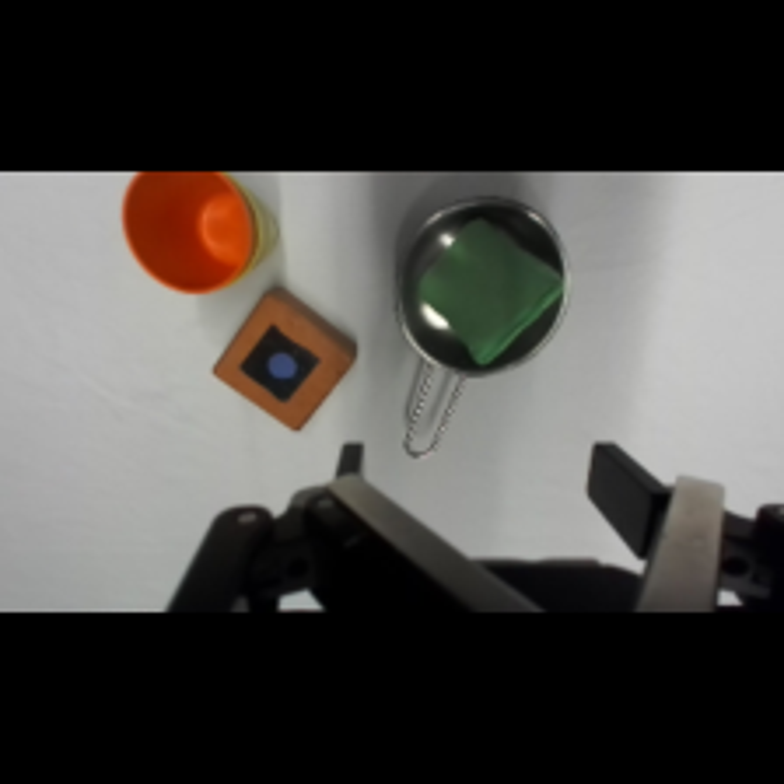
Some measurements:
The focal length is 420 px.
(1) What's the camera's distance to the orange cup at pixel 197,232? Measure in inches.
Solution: About 13.5 inches.
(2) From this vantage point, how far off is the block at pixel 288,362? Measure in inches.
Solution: 14.1 inches from the camera.
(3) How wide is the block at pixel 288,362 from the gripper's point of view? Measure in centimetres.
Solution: Best guess: 9.2 centimetres.
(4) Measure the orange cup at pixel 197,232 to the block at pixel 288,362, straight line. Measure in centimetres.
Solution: 12.6 centimetres
